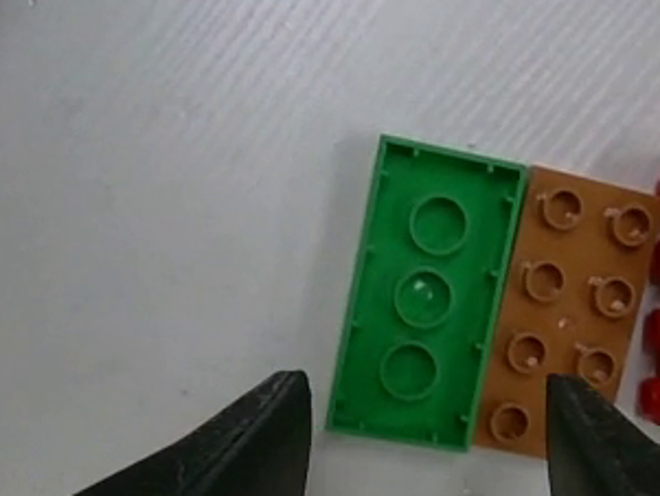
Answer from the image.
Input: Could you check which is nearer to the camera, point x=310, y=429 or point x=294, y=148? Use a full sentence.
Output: Between point x=310, y=429 and point x=294, y=148, the one closer to the camera is point x=310, y=429.
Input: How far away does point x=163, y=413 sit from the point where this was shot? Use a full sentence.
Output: The depth of point x=163, y=413 is 7.7 in.
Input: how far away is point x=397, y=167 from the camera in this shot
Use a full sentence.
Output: From where the picture was taken, point x=397, y=167 is about 7.3 in away.
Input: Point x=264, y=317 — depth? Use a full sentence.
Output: The z-distance from the camera to point x=264, y=317 is 7.6 in.
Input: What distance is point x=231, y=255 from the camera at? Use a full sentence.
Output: Along the camera's viewing axis, point x=231, y=255 is 7.6 in out.
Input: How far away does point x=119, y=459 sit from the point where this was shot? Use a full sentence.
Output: The distance between the camera and point x=119, y=459 comes out to 7.7 in.
